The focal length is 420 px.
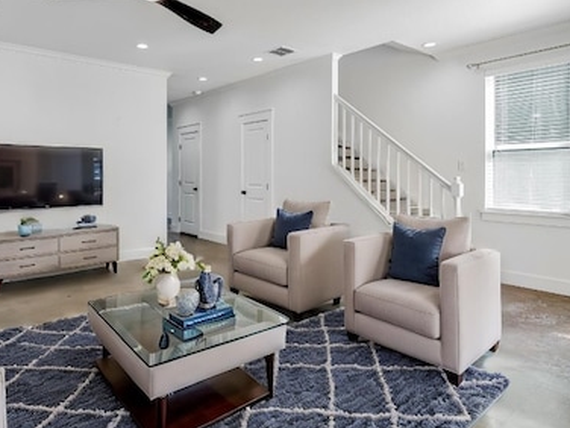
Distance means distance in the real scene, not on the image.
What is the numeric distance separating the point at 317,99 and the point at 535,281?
3004 millimetres

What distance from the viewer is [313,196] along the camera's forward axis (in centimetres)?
538

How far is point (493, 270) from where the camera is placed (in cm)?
285

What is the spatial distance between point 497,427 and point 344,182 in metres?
3.08

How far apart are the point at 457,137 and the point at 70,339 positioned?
4409 millimetres

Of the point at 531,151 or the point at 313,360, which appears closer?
the point at 313,360

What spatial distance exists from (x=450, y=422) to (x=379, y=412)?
1.04ft

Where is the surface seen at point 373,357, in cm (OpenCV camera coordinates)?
(53, 87, 279)

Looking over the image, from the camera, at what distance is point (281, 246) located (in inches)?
152

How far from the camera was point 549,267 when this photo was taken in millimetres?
4507

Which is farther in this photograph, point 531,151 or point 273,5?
point 531,151

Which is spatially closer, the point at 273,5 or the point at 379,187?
the point at 273,5

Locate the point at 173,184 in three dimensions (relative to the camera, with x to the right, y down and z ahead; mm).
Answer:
(-2212, -594, 7968)

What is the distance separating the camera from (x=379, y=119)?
573 cm

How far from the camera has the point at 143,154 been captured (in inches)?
209

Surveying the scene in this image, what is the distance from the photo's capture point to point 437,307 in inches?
101

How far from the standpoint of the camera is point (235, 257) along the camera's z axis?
3794 mm

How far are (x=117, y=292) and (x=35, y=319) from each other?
85cm

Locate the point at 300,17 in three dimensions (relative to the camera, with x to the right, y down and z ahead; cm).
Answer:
(14, -181, 371)

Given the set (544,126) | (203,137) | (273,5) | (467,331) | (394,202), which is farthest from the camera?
(203,137)

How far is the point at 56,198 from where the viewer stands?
4.49m

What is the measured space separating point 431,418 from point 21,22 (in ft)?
14.2

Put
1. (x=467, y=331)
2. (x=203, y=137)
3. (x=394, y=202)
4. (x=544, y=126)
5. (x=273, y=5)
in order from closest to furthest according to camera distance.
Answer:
1. (x=467, y=331)
2. (x=273, y=5)
3. (x=544, y=126)
4. (x=394, y=202)
5. (x=203, y=137)
